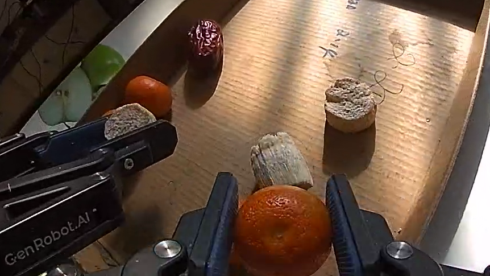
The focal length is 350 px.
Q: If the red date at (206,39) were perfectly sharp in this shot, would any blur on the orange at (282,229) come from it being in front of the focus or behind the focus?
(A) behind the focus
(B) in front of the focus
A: B
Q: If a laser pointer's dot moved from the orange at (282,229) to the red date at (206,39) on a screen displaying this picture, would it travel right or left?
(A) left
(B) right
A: A
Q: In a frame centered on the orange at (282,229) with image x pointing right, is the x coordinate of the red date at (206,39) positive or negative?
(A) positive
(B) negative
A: B
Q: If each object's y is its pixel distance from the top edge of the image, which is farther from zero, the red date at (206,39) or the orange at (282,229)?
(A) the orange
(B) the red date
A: A
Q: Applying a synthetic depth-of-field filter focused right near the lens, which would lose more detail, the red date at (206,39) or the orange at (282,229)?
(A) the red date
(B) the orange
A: A
